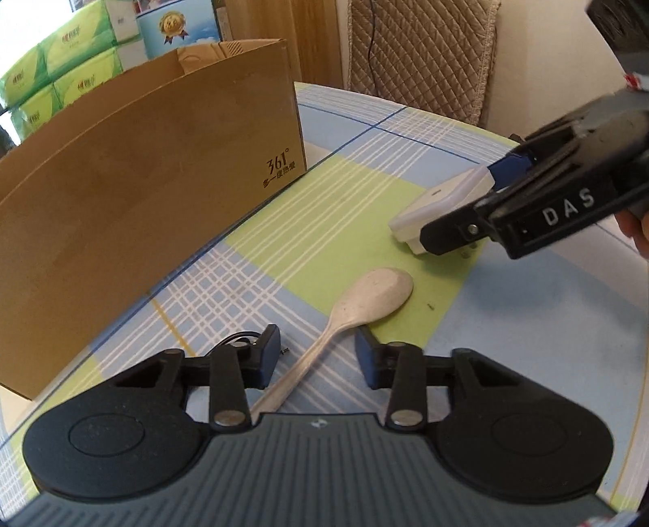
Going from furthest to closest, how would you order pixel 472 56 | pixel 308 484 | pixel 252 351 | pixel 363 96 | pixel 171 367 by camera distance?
pixel 472 56 → pixel 363 96 → pixel 252 351 → pixel 171 367 → pixel 308 484

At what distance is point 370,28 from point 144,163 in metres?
0.797

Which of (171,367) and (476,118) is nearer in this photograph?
(171,367)

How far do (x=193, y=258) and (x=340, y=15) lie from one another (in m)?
0.925

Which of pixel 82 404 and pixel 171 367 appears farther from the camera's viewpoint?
pixel 171 367

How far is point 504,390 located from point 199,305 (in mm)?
189

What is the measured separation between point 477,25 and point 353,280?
2.295 feet

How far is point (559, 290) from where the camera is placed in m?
0.165

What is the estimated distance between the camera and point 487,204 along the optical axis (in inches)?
4.47

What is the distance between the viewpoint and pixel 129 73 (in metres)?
0.252

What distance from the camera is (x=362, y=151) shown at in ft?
0.972

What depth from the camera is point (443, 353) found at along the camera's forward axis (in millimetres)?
155

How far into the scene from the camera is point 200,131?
0.173 metres

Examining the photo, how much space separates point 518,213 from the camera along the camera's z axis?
8.7 centimetres

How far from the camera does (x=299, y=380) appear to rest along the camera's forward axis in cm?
15.3

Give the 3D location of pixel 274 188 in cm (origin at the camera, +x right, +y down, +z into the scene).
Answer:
(-3.8, -6.0, 25.5)

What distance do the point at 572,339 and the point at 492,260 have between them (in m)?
0.084

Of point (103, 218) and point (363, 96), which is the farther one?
point (363, 96)

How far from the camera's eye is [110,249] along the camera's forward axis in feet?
0.535

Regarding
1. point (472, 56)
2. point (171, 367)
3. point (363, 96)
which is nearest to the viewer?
point (171, 367)

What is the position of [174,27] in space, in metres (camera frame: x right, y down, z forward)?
(-0.231, -0.370, 0.338)

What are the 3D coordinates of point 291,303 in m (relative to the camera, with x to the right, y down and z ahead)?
(-0.017, 0.029, 0.192)

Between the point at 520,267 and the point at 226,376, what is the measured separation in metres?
0.203
